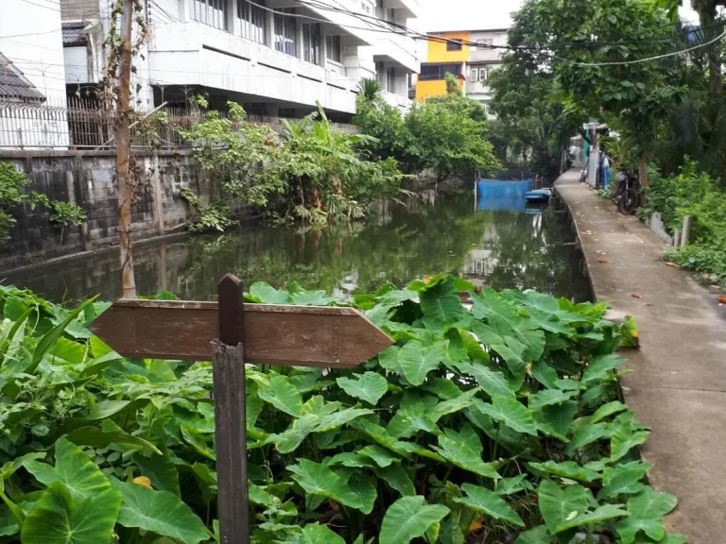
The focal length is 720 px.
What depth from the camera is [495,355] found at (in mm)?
3885

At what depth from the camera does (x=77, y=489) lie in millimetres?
2184

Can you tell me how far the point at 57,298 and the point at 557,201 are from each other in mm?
21045

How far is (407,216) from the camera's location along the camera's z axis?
22094 mm

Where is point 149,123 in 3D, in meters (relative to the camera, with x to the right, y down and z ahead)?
(-4.29, -2.99, 14.52)

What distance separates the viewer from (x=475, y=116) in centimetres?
3859

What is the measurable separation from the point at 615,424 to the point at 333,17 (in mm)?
23973

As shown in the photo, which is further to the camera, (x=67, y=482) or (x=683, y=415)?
(x=683, y=415)

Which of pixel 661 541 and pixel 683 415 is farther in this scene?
pixel 683 415

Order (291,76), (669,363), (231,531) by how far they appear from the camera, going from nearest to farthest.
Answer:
1. (231,531)
2. (669,363)
3. (291,76)

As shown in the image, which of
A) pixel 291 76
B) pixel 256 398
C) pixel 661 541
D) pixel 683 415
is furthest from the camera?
pixel 291 76

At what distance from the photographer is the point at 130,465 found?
2633 millimetres

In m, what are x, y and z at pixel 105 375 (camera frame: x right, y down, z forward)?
(-1.10, 0.44, 3.09)

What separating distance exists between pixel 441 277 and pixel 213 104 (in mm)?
18573

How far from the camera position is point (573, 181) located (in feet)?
108

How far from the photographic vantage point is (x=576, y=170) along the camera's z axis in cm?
4525

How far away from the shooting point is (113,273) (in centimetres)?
1144

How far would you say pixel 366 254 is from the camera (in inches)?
549

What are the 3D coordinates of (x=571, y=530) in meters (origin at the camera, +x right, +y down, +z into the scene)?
(0.75, 0.93, 2.60)

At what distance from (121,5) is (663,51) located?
11381mm

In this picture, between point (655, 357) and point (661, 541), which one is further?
point (655, 357)

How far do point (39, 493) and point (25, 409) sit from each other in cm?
28

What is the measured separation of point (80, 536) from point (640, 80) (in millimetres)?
14382
